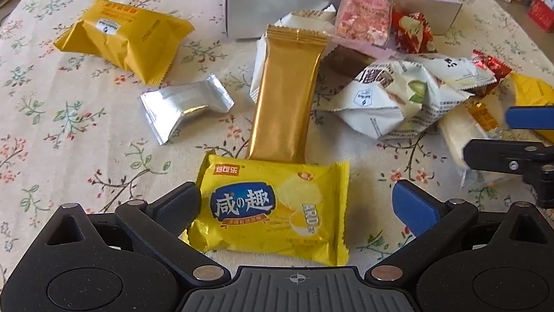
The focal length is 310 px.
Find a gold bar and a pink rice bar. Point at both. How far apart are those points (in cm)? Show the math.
Gold bar: at (288, 92), depth ≈ 18.9 cm
Pink rice bar: at (365, 8), depth ≈ 19.8 cm
Gap in the image plane ≈ 7.9 cm
Depth gap = 19.8 - 18.9 = 0.9 cm
Distance = √(gap in the image plane² + depth gap²) = √(7.9² + 0.9²) = 8.0 cm
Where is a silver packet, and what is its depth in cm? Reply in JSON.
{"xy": [184, 106], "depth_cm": 19.2}
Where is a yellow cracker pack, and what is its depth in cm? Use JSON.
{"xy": [270, 208], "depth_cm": 13.9}
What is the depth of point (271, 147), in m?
0.183
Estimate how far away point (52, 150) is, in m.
0.169
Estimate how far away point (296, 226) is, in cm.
13.6
